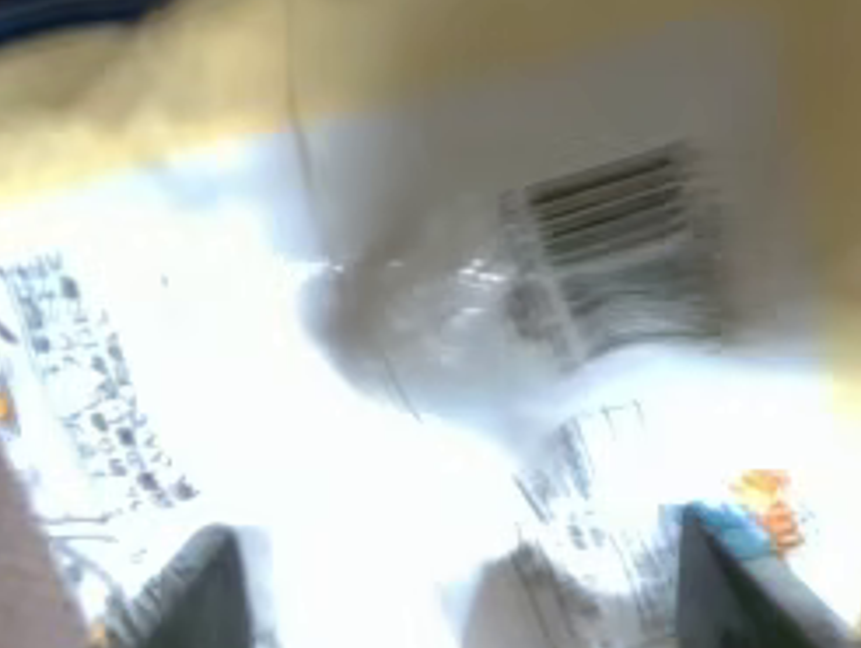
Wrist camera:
Operator: Would someone who claims the barcode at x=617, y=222 lies left of the image centre be mistaken?
Robot: yes
Operator: In a mirrored, selfie-style preview of this shot, which way from the barcode is the packet at x=397, y=204: right or left?
Robot: right
